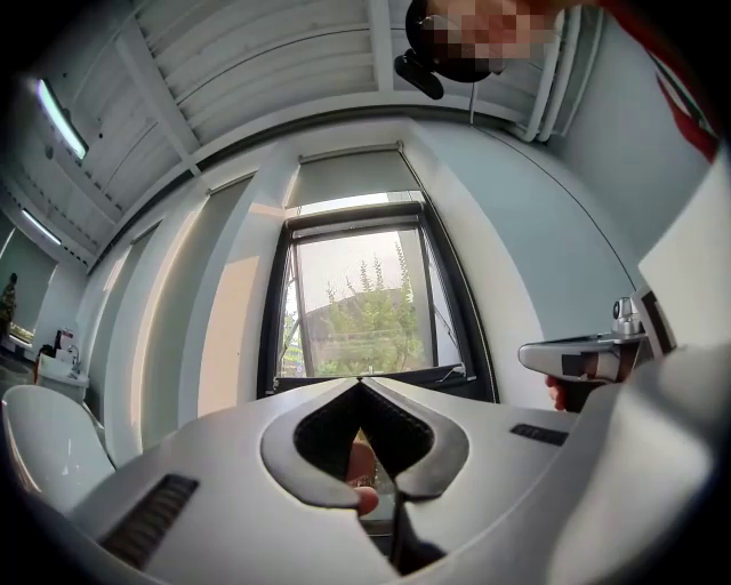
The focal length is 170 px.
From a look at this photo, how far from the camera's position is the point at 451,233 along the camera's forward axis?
2.076ft

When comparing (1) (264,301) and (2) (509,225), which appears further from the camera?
(1) (264,301)

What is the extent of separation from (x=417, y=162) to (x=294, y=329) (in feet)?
3.68

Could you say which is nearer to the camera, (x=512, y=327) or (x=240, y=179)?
(x=512, y=327)

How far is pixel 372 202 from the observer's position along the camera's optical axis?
2.628ft

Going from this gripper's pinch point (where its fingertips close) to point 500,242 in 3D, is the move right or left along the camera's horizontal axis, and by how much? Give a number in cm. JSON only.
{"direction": "right", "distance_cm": 34.7}

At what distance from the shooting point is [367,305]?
2.797 feet

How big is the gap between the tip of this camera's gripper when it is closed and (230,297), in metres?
0.48

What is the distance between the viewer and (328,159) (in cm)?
103.1

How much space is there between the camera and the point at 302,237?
0.86 metres

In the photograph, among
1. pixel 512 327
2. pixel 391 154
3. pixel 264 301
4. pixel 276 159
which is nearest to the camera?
pixel 512 327

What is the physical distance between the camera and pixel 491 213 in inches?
16.15

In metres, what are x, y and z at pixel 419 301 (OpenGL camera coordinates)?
(0.282, -0.042, -0.831)

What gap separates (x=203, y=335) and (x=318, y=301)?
1.897 feet

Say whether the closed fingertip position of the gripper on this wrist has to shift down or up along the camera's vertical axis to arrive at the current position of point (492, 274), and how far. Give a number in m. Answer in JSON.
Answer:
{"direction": "up", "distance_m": 0.104}

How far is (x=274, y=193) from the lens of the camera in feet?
2.30

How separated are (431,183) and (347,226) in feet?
1.53

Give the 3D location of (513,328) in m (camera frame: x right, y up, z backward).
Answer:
(0.377, -0.090, -0.346)

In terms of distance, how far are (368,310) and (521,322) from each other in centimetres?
63.3

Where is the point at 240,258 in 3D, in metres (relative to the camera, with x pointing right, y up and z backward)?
(-0.381, 0.106, -0.466)

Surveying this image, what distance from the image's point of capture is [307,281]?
882mm

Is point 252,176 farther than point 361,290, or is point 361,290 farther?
point 252,176

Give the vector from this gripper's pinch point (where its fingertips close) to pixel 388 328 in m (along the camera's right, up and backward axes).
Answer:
(0.118, -0.121, -0.711)

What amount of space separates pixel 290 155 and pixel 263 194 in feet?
1.84

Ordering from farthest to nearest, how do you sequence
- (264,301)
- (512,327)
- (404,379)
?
(264,301) > (404,379) > (512,327)

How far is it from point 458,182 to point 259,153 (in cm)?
131.0

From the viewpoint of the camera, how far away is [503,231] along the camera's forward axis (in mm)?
378
